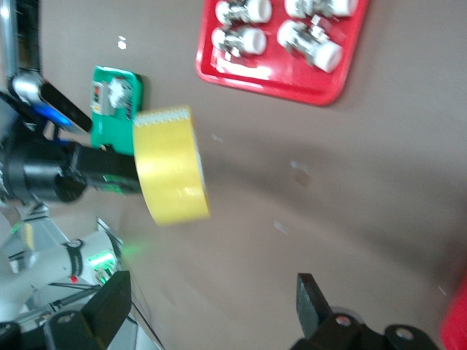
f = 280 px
The tape located at (168, 160) has a width of 0.055 meters.
Judging from the image, the tape located at (168, 160) is about 0.109 meters long.
